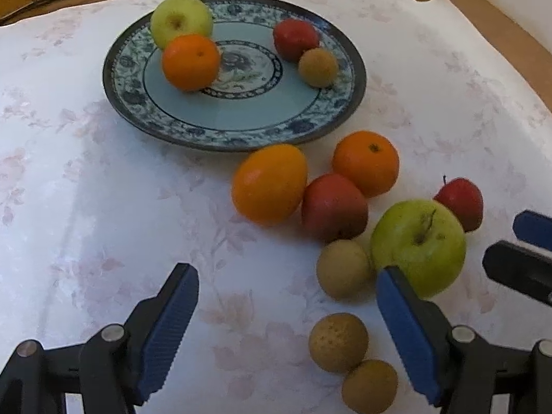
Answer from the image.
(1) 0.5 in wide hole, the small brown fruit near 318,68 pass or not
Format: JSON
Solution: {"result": false}
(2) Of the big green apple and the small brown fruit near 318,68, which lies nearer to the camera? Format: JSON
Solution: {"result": "big green apple"}
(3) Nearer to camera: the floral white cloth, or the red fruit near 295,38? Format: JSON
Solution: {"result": "floral white cloth"}
